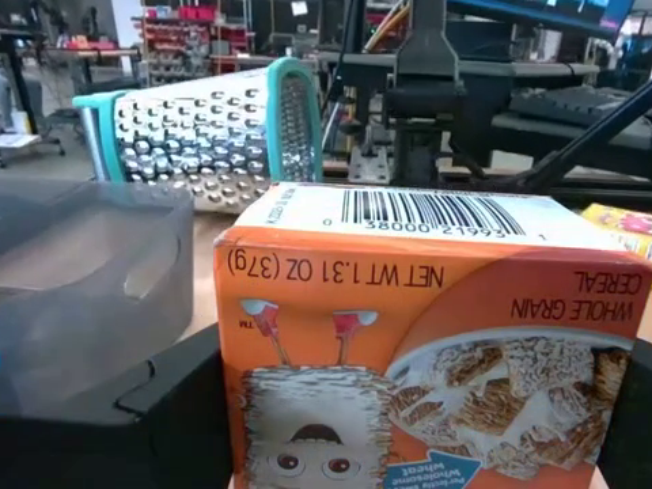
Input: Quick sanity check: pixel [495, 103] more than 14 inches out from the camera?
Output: yes
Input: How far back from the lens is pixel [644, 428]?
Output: ~2.7 inches
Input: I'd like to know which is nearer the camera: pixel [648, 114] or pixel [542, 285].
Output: pixel [542, 285]
